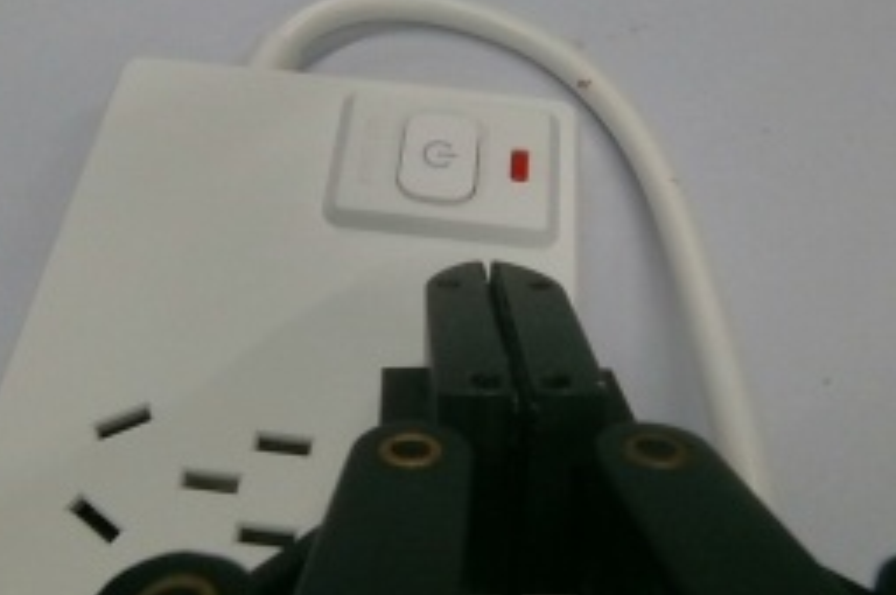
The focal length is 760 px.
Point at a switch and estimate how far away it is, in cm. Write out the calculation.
Location: (442, 159)
Opposite edges: (405, 153), (475, 161)
Size in the image = √((475 - 405)² + (161 - 153)²) = 70 px
Actual size ≈ 1.2 cm
Distance from the camera = focal length × actual size / size in the image = 760 × 1.2 / 70 = 13.0 cm
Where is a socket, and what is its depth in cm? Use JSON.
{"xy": [194, 484], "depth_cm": 10.5}
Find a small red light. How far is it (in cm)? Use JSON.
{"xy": [519, 169], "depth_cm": 13.0}
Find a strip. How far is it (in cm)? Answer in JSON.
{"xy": [194, 376], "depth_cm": 11.2}
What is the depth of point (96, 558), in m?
0.099
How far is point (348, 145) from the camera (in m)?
0.131
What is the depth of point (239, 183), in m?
0.128
